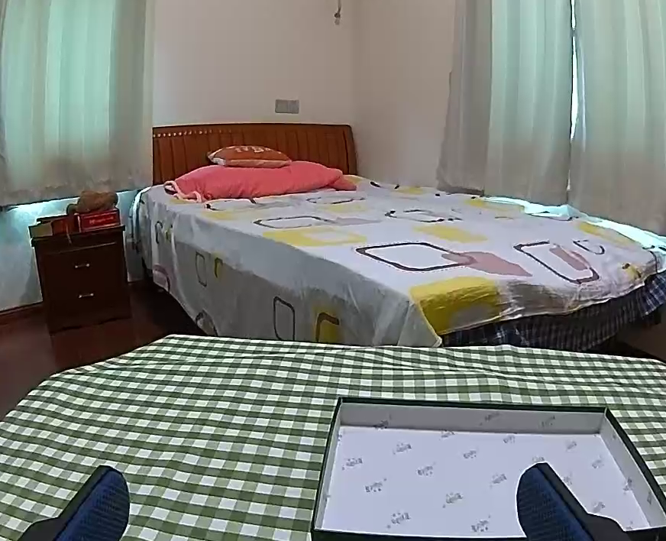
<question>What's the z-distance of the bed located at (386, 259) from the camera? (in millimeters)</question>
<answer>988 millimeters</answer>
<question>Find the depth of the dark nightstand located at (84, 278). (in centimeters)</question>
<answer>204.0 centimeters</answer>
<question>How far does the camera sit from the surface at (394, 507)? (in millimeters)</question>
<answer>384 millimeters</answer>
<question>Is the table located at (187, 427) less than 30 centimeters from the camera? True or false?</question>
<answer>false</answer>
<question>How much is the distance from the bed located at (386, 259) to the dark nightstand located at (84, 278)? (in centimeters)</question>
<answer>167.2 centimeters</answer>
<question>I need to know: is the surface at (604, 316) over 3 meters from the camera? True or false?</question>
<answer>false</answer>
